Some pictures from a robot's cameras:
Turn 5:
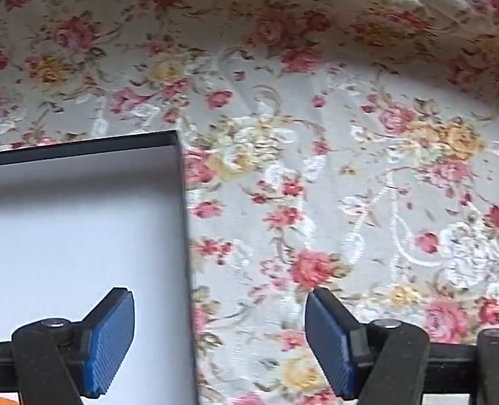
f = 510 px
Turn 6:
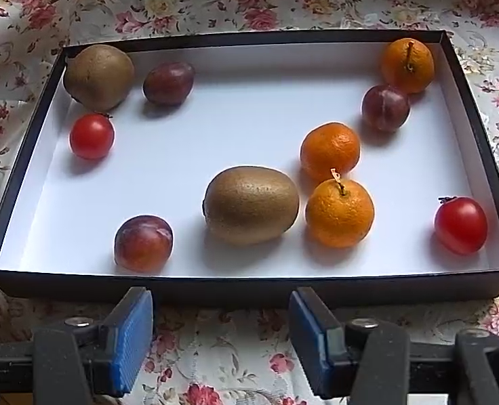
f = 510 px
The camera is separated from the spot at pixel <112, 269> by 0.32 metres.
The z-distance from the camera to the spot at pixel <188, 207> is 0.34 metres.
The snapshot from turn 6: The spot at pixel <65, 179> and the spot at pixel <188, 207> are 0.10 metres apart.
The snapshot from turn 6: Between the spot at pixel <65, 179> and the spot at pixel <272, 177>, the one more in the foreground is the spot at pixel <272, 177>.
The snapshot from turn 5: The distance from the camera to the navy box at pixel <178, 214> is 0.29 metres.
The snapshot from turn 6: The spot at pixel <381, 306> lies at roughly 0.29 metres from the camera.
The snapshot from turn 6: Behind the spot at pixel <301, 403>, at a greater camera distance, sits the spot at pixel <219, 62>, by 0.13 metres.
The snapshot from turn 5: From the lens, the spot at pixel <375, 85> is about 0.32 metres away.
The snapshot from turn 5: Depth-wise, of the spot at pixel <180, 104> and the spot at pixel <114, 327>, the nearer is the spot at pixel <114, 327>.
